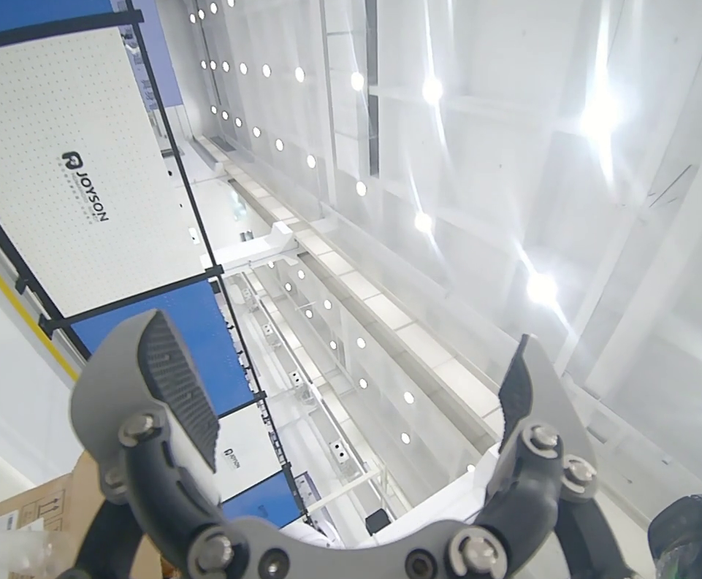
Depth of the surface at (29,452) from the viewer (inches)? 59.8 inches
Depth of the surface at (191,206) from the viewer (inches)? 92.3 inches
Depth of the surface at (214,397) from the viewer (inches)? 124.6 inches
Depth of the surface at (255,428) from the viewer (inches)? 141.6 inches
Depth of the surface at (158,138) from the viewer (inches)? 80.4 inches
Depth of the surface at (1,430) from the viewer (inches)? 54.8 inches
